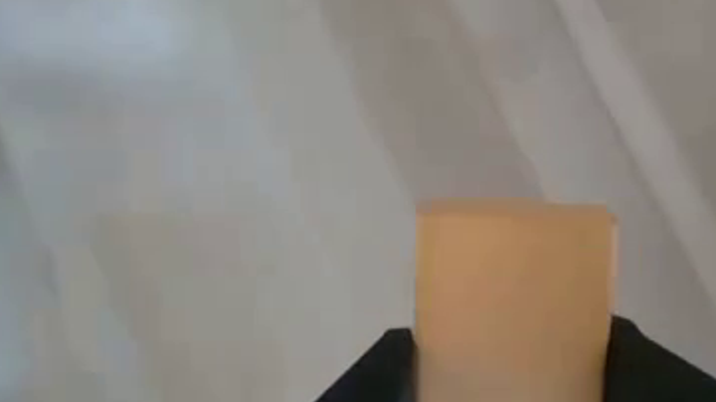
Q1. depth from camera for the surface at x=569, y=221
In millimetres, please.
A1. The camera is 92 mm from the surface at x=569, y=221.

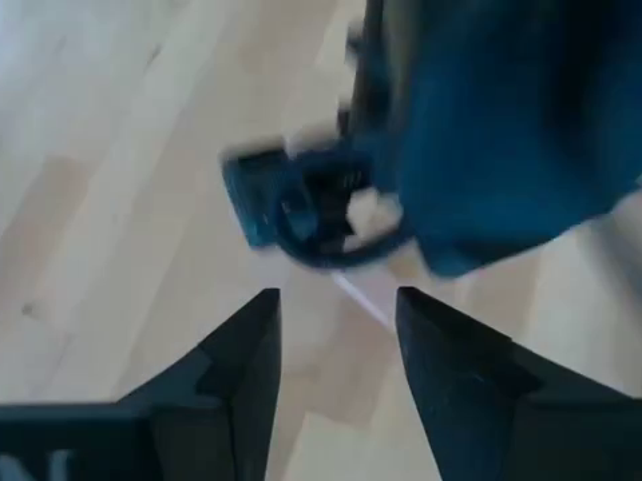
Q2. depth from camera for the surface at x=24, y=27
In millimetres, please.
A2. The camera is 397 mm from the surface at x=24, y=27.

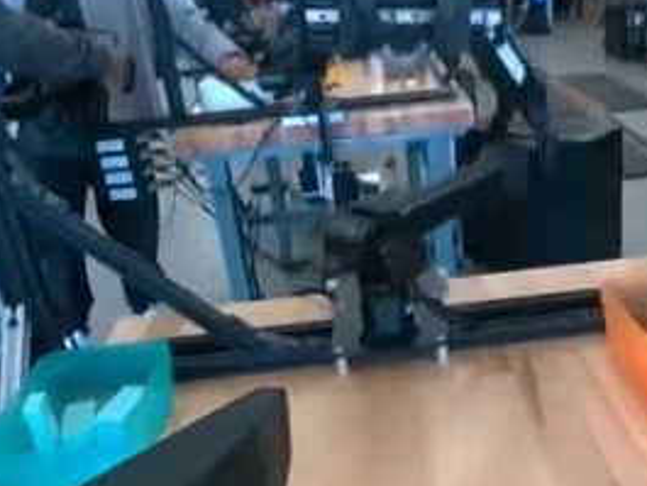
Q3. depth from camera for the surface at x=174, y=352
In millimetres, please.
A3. The camera is 909 mm from the surface at x=174, y=352.

